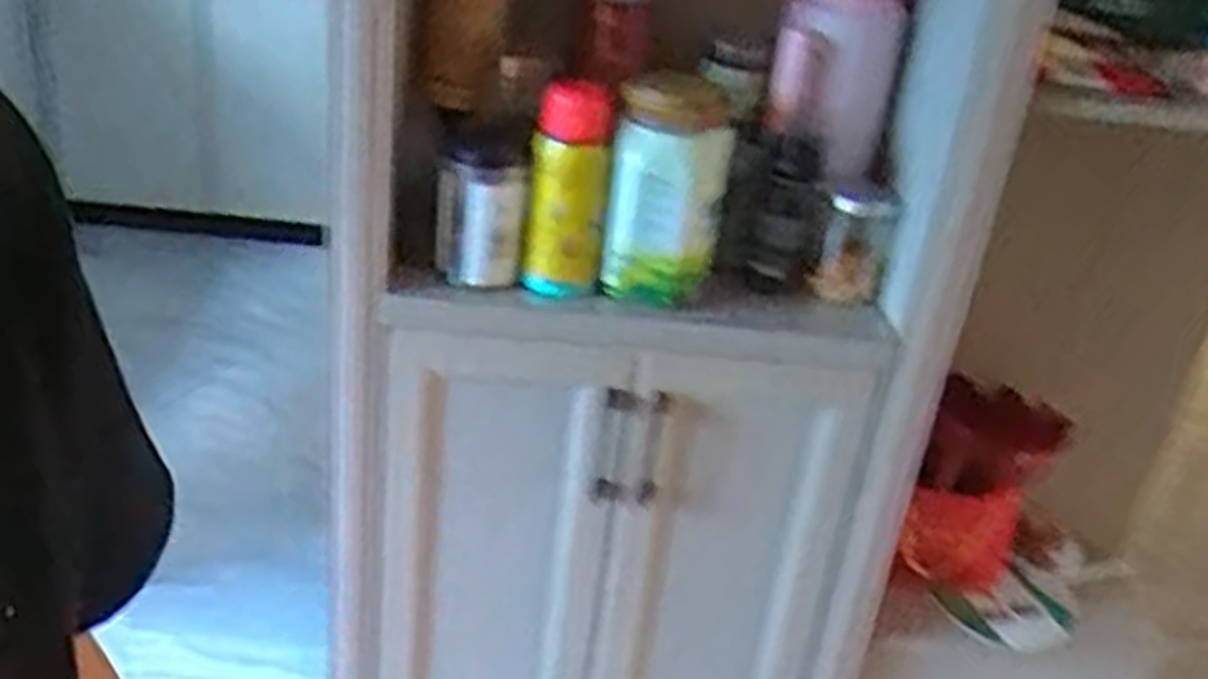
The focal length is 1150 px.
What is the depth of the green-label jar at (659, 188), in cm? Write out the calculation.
Edge pixels: (684, 74), (652, 305)
Actual size ≈ 24.3 cm
Size in pixels = sqrt((684 - 652)^2 + (305 - 74)^2) = 233 px
Depth = focal length * actual size / size in pixels = 1150 * 24.3 / 233 = 119.9 cm
